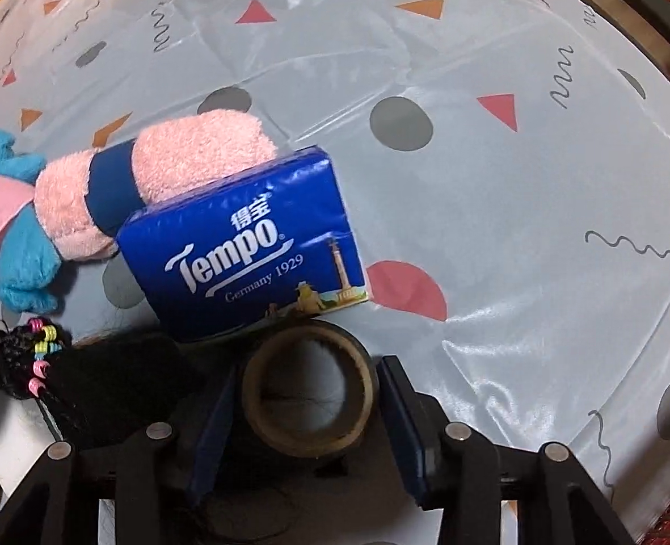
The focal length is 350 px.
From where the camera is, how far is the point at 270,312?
0.370 ft

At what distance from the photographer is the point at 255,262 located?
0.103 metres

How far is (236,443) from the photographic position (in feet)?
0.383

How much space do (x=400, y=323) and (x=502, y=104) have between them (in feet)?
0.419

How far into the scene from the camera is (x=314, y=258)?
4.19 inches

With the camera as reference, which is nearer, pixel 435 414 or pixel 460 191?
pixel 435 414

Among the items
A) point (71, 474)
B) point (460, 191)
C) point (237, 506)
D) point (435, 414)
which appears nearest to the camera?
point (71, 474)

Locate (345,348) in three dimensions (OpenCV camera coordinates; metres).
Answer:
(0.004, 0.026, 0.115)

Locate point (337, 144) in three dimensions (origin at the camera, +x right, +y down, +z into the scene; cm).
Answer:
(0.2, -5.8, 15.1)

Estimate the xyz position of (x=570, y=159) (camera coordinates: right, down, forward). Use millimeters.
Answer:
(123, -57, 144)

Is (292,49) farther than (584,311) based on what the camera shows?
Yes

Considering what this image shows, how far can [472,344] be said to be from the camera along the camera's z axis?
0.124 metres

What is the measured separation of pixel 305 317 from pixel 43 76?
0.309 metres

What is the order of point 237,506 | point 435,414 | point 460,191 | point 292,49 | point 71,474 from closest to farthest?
point 71,474
point 435,414
point 237,506
point 460,191
point 292,49

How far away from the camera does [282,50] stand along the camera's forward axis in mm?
170

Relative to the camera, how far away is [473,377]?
0.397 feet

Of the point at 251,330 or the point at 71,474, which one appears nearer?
the point at 71,474

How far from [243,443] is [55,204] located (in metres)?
0.130

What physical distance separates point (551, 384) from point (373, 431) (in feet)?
0.246

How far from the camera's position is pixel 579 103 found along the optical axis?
153 mm

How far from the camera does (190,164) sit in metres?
0.113

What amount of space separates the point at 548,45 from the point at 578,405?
220 mm

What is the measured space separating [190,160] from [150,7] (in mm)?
209
